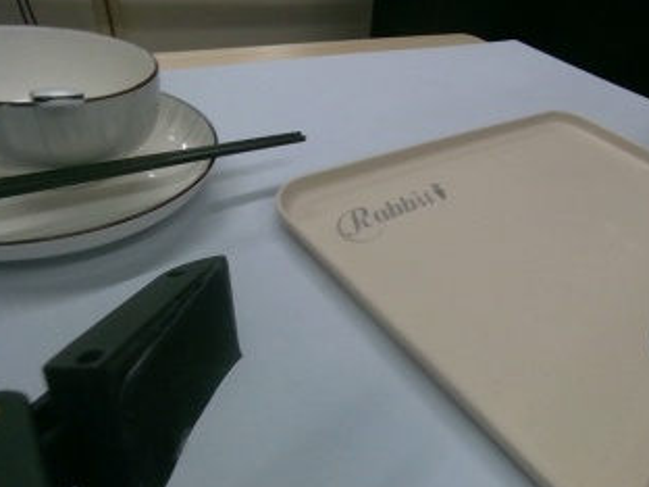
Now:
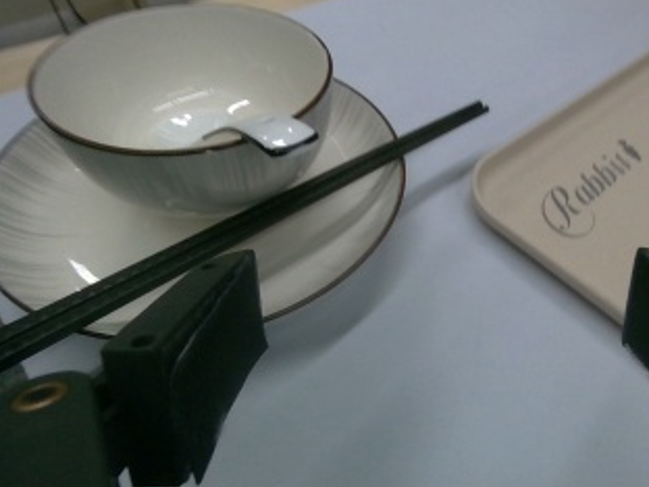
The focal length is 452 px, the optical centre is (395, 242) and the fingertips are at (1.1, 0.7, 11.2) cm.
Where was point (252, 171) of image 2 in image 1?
[52, 134]
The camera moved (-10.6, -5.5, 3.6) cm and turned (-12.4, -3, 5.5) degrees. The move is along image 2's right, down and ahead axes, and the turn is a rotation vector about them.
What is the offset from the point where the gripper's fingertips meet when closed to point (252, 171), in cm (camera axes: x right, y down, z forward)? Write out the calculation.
In image 1: (52, 134)
Lens distortion: small
Corrected for the turn = (52, 134) rotated by (12.4, 3, -5.5) degrees = (52, 65)
Shift in x = 52 - 252 = -200 px
Pixels from centre = 52 - 395 = -343 px
Depth = (focal length * move right - pixels from centre * move ahead) / shift = (452 * (-10.6) - (-343) * 3.6) / (-200) = (-4791.2 - (-1234.8)) / (-200) = -3556.4 / (-200) = 17.8 cm
Right of the camera = (x - centre x) * depth / focal length = (252 - 395) * 17.8 / 452 = -5.6 cm
Down from the camera = (y - centre y) * depth / focal length = (171 - 242) * 17.8 / 452 = -2.8 cm
From the fingertips = (right, down, depth) - fingertips = (-5.6, -2.8, 17.8) - (1.1, 0.7, 11.2) = (-6.7, -3.5, 6.6) cm
Between the fingers? no
